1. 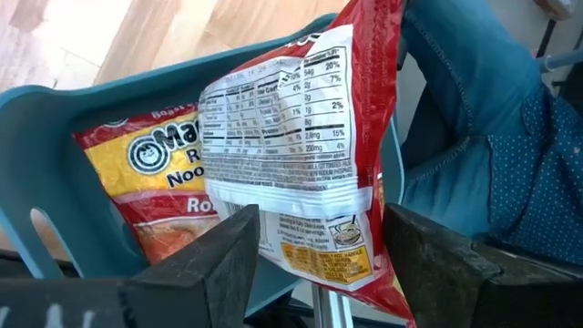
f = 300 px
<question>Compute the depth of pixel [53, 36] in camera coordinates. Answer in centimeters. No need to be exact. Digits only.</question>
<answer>17</answer>
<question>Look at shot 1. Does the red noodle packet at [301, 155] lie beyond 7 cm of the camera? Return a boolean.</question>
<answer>True</answer>
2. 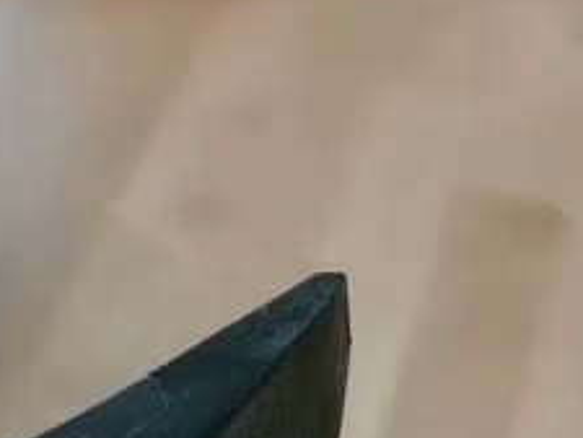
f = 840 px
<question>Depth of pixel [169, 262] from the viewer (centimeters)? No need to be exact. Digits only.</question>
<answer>36</answer>
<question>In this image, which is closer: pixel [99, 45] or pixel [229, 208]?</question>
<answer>pixel [229, 208]</answer>
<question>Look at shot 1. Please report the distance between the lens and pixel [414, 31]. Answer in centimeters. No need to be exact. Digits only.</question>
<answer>60</answer>
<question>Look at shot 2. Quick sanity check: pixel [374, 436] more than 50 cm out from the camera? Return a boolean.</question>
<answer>False</answer>
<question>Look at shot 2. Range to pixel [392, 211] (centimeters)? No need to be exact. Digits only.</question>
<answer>35</answer>
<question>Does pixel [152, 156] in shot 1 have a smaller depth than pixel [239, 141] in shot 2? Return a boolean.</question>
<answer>True</answer>
